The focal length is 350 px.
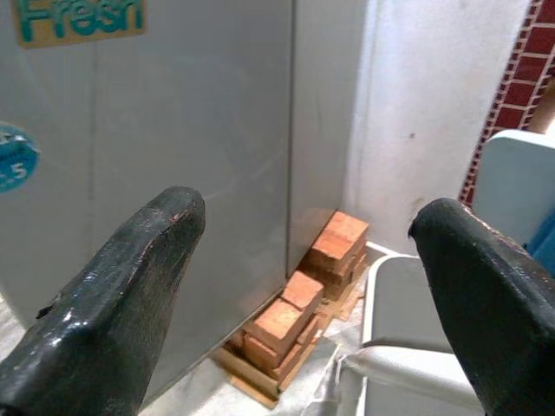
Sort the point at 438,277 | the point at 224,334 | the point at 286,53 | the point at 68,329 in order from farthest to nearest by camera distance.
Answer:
the point at 224,334 → the point at 286,53 → the point at 438,277 → the point at 68,329

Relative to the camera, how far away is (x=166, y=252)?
7.6 cm

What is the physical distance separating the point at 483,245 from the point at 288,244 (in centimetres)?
71.9

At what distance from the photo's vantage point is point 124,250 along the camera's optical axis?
0.067 metres

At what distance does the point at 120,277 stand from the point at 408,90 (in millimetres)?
925

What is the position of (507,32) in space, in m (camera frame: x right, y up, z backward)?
(0.444, 0.331, -0.682)

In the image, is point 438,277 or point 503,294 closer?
point 503,294

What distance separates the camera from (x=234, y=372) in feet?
2.832

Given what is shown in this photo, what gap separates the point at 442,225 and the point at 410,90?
876 mm

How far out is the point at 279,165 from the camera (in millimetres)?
644

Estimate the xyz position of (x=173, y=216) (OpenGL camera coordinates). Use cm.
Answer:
(-2.4, -0.3, -8.1)

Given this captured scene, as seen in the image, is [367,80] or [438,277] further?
[367,80]

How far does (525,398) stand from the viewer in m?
0.063

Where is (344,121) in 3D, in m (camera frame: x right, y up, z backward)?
(0.172, 0.213, -0.918)

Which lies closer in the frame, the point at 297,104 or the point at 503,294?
the point at 503,294

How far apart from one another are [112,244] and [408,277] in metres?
0.571

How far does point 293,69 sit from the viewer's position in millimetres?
569

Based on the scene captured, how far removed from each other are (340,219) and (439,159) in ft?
1.077

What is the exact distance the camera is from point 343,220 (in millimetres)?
1073

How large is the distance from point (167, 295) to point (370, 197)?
3.456 feet

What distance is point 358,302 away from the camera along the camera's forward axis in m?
1.054

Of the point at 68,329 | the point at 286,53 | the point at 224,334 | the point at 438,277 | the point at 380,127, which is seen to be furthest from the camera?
the point at 380,127

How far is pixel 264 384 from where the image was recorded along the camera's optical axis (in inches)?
32.28
